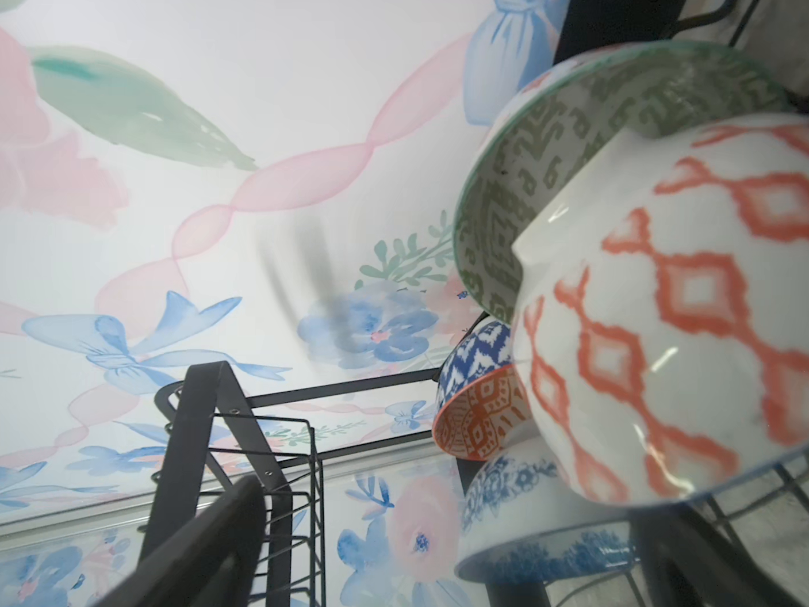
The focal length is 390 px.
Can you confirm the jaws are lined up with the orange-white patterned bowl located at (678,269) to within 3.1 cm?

No.

